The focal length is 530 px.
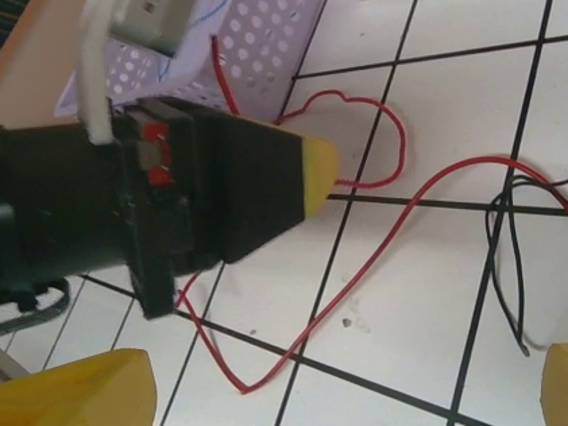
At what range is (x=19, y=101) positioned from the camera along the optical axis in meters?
0.745

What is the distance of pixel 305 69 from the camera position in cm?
41.9

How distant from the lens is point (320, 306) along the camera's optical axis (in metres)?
0.313

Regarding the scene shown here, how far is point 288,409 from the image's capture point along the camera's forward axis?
0.301m

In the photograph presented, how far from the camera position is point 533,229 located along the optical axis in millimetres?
240

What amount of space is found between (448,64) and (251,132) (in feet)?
0.573

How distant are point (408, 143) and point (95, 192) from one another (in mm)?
193

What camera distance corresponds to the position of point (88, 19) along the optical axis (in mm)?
173

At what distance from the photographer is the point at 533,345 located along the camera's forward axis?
0.221m

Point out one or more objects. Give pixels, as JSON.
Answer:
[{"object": "red cable", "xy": [432, 182]}, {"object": "black cable", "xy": [520, 283]}]

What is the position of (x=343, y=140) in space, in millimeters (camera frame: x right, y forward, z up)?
(40, 356, 49)

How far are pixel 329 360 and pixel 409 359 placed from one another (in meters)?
0.050

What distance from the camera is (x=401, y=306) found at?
27.5 centimetres

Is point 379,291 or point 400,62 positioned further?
point 400,62

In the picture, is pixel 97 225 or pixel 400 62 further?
pixel 400 62

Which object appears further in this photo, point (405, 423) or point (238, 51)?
point (238, 51)

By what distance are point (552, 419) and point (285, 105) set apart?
35.7cm

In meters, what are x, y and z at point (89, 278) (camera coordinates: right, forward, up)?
(-0.182, 0.527, -0.061)
